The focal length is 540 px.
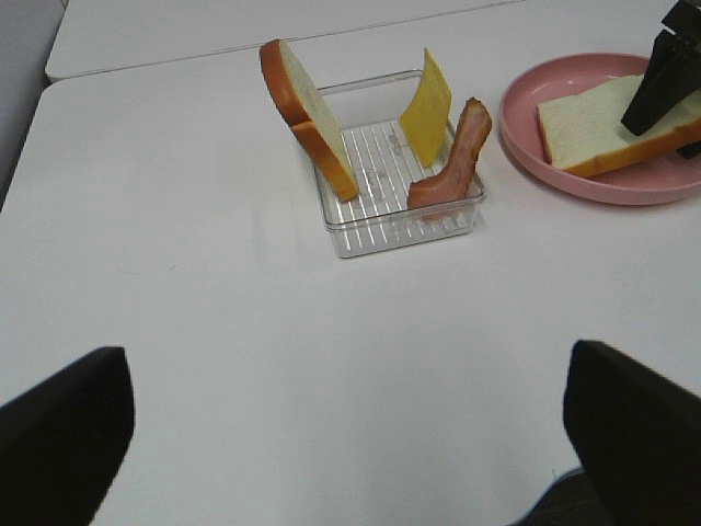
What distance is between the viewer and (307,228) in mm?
490

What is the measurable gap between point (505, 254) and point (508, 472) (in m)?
0.18

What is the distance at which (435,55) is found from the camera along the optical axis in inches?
25.69

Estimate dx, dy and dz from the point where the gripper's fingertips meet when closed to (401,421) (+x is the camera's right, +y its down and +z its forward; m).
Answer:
(0.036, 0.092, 0.247)

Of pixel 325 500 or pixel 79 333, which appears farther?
pixel 79 333

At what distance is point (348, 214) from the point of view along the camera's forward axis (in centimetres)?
49.5

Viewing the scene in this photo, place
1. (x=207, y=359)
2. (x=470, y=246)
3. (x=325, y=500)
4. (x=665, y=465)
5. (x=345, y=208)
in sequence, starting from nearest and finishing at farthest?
1. (x=665, y=465)
2. (x=325, y=500)
3. (x=207, y=359)
4. (x=470, y=246)
5. (x=345, y=208)

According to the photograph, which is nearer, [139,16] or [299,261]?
[299,261]

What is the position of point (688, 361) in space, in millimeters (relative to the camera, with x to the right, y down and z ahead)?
(237, 85, 380)

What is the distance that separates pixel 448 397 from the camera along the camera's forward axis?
1.235 feet

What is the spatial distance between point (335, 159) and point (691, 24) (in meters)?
0.29

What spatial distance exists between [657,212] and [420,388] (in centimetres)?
26.6

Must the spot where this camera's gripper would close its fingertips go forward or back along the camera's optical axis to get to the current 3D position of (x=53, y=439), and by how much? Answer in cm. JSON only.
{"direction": "back", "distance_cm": 3.1}

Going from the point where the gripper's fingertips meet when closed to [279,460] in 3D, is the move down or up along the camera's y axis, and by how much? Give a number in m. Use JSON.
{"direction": "down", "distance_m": 0.114}

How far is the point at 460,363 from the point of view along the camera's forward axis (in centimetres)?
39.2

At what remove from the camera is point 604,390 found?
106 millimetres

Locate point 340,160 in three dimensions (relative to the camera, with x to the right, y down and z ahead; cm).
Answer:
(-0.7, -6.8, 46.9)

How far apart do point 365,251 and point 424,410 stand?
0.478 feet

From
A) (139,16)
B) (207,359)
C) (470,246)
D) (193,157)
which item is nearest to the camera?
(207,359)

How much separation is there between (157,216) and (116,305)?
0.10m

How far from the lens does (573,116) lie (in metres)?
0.52

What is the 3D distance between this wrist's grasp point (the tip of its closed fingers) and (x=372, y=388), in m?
0.27

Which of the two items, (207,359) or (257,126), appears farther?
(257,126)

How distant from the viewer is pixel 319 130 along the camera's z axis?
439 mm

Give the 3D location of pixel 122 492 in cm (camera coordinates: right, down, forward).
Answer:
(-14.6, 16.4, 35.2)

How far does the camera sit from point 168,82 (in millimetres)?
660
